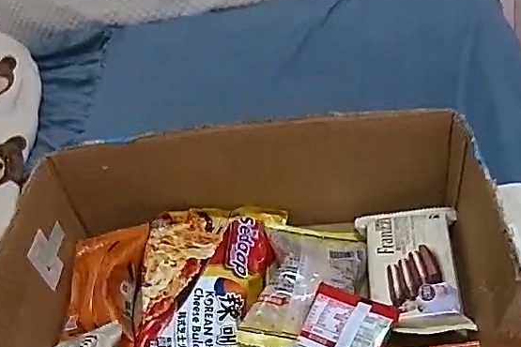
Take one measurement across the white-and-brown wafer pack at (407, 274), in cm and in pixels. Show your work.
True span ≈ 6.1 cm
Edges: (369, 282), (454, 266)
Span in pixels = √((454 − 369)² + (282 − 266)²) = 86 px
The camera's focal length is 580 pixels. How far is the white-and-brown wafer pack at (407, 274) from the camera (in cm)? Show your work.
Depth = focal length × true span / span in pixels = 580 × 6.1 / 86 = 41.1 cm
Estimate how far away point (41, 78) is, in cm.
146.7
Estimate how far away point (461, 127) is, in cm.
39.2
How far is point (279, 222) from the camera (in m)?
0.463
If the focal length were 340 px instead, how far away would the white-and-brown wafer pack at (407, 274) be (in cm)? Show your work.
Depth = focal length × true span / span in pixels = 340 × 6.1 / 86 = 24.1 cm
